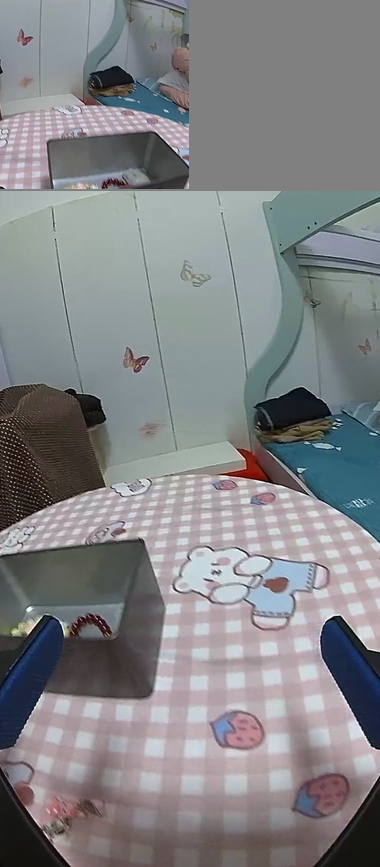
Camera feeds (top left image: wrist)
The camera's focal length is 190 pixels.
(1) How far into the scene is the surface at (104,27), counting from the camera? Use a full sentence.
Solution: Along the camera's viewing axis, the surface at (104,27) is 1.62 m out.
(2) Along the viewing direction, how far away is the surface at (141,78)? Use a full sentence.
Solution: Relative to the camera, the surface at (141,78) sits at a depth of 1.91 m.
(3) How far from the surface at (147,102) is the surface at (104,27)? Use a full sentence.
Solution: The Euclidean distance from the surface at (104,27) to the surface at (147,102) measures 0.73 m.
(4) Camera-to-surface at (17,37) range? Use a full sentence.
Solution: The camera is separated from the surface at (17,37) by 1.36 m.
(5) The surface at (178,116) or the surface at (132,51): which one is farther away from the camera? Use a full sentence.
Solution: As for the surface at (178,116) and the surface at (132,51), the farther away is the surface at (132,51).
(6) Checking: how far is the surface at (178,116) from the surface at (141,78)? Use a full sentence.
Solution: The distance from the surface at (178,116) to the surface at (141,78) is 0.74 m.
